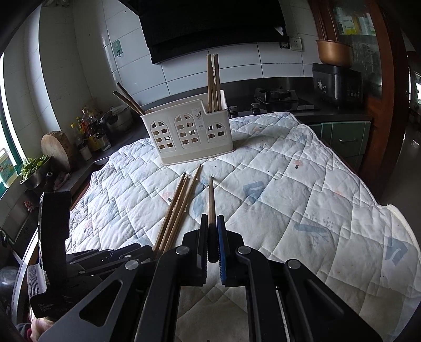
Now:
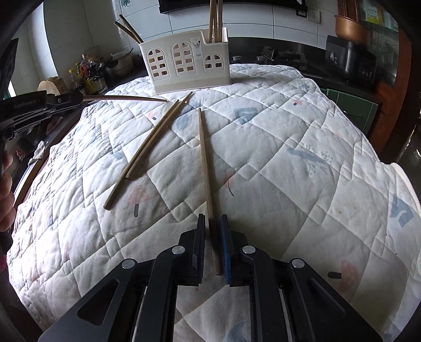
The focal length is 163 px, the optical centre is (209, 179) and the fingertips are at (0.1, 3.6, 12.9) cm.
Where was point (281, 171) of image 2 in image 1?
[290, 249]
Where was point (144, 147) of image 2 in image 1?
[169, 236]
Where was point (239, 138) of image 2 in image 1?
[252, 222]
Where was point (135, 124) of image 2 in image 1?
[152, 206]
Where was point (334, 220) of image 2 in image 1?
[334, 279]
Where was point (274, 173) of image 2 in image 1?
[284, 252]
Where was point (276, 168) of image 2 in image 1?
[286, 247]
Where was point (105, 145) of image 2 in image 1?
[127, 227]
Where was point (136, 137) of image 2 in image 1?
[157, 222]
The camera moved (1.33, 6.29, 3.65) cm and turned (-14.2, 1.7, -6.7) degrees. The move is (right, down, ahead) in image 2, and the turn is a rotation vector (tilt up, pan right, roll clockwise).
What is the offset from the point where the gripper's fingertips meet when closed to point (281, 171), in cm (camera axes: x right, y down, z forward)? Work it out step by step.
Same point in image 1: (290, 249)
Lens distortion: too large to triangulate
Estimated depth ≈ 15.8 cm
Right of the camera ≈ 7.5 cm
Down from the camera ≈ -0.8 cm
Offset = (right, down, depth) - fingertips = (7.5, -0.8, 15.8) - (0.1, 3.6, 12.9) = (7.4, -4.4, 2.9) cm
Between the fingers? no
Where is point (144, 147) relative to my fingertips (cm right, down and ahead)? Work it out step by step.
Same point in image 1: (169, 236)
Lens distortion: too large to triangulate
Estimated depth ≈ 20.3 cm
Right of the camera ≈ -8.7 cm
Down from the camera ≈ -4.2 cm
Offset = (right, down, depth) - fingertips = (-8.7, -4.2, 20.3) - (0.1, 3.6, 12.9) = (-8.8, -7.8, 7.4) cm
Between the fingers? no
